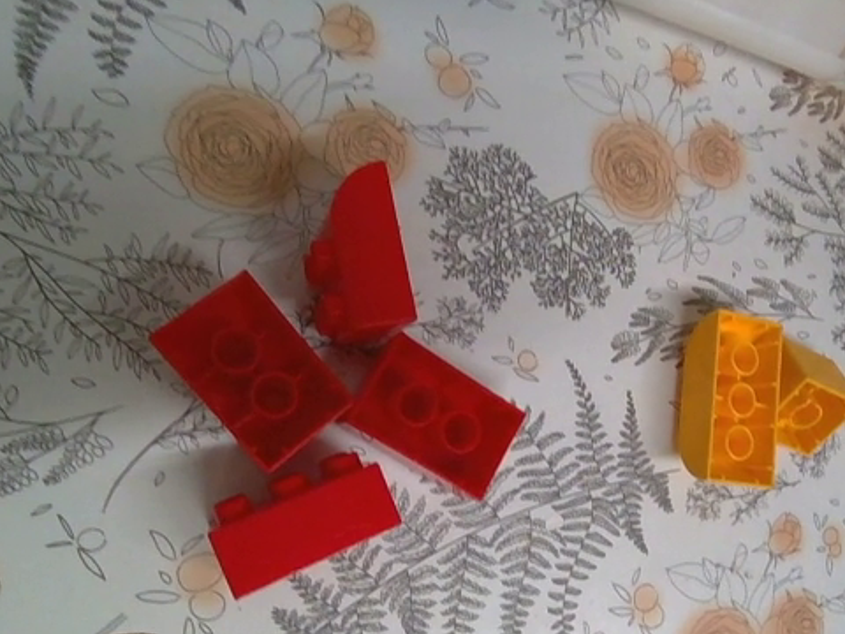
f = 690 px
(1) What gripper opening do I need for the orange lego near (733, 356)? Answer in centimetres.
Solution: Approximately 3.7 centimetres.
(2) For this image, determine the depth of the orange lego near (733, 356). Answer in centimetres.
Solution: It's roughly 26.4 centimetres from the lens.
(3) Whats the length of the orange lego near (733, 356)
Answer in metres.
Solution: Roughly 0.063 metres at its longest.
